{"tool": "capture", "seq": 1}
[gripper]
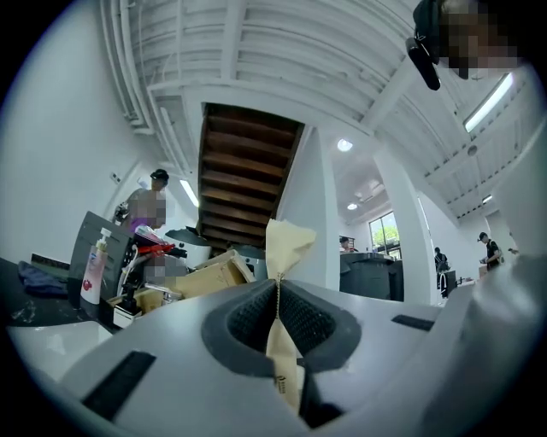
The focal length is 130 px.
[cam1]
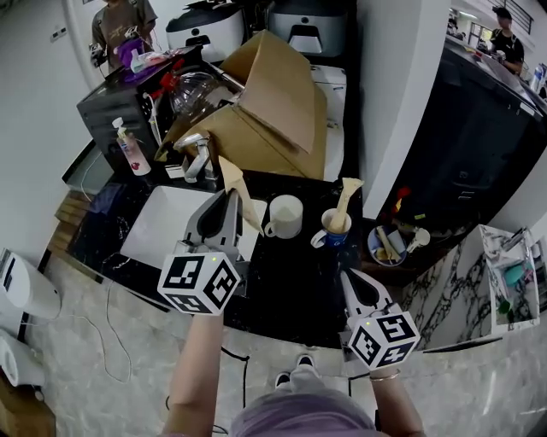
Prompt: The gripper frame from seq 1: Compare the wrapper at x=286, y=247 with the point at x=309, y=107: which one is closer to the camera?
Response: The wrapper at x=286, y=247 is nearer the lens.

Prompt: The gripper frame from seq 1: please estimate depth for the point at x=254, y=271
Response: It's about 1.26 meters away.

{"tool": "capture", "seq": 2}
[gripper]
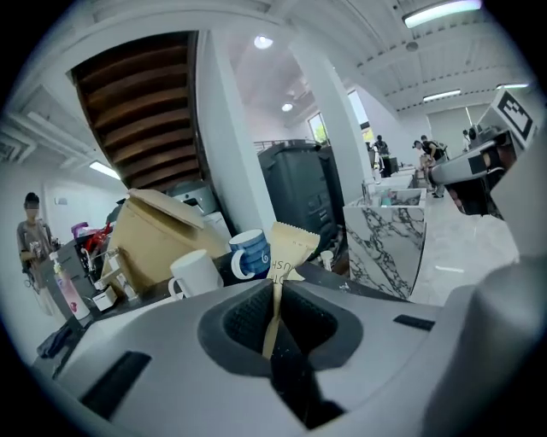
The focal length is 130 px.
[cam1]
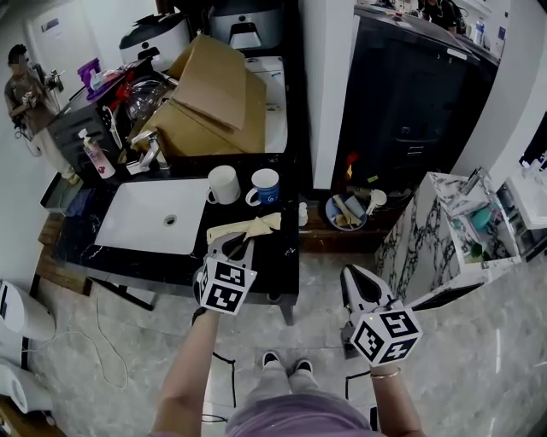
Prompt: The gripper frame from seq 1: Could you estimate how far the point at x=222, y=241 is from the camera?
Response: About 2.40 meters from the camera.

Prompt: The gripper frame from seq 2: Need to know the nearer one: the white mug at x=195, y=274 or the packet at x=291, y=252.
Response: That would be the packet.

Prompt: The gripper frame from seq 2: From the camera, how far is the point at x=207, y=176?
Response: Roughly 2.17 meters from the viewpoint.

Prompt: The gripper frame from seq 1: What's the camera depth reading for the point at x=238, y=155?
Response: The depth is 1.69 meters.

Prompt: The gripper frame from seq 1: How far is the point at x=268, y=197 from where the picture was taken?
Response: It's 2.02 meters away.

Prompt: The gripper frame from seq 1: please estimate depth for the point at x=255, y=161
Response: About 1.73 meters.

